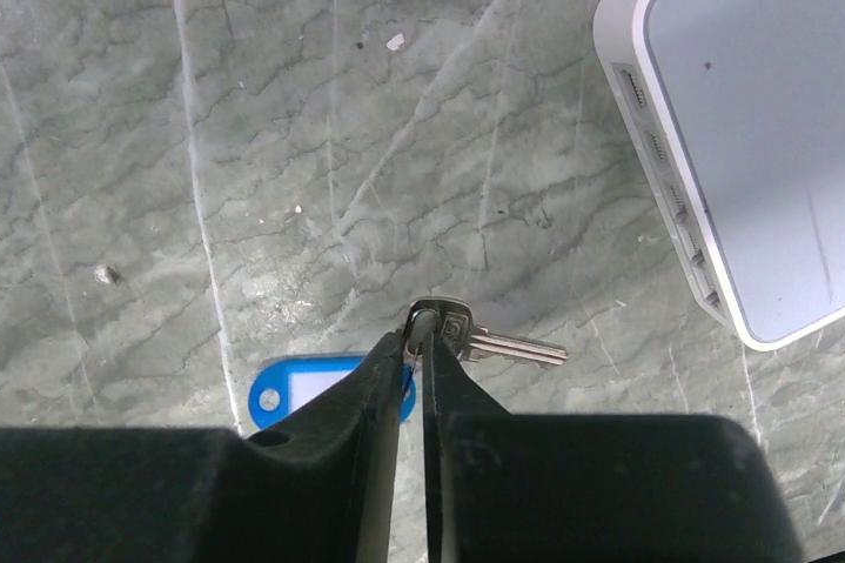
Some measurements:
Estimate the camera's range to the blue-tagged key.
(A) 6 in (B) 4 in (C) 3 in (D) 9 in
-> (A) 6 in
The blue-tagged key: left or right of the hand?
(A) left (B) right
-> (A) left
